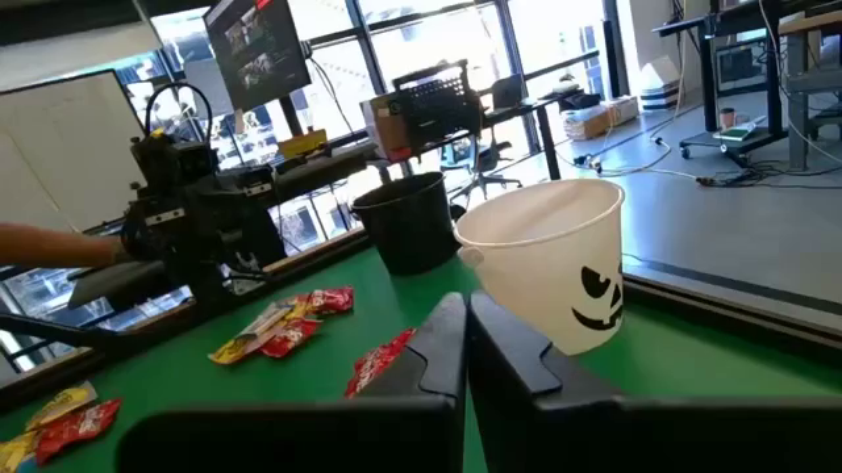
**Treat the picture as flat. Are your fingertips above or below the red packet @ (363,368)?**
above

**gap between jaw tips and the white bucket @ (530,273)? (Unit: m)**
0.229

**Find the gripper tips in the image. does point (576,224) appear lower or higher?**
higher

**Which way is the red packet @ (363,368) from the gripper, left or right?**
left

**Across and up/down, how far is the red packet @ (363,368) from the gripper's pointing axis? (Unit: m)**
0.074 left, 0.207 down

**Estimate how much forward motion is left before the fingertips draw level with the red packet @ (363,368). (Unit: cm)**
24.6

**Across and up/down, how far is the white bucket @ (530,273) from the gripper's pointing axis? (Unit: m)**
0.067 right, 0.085 down

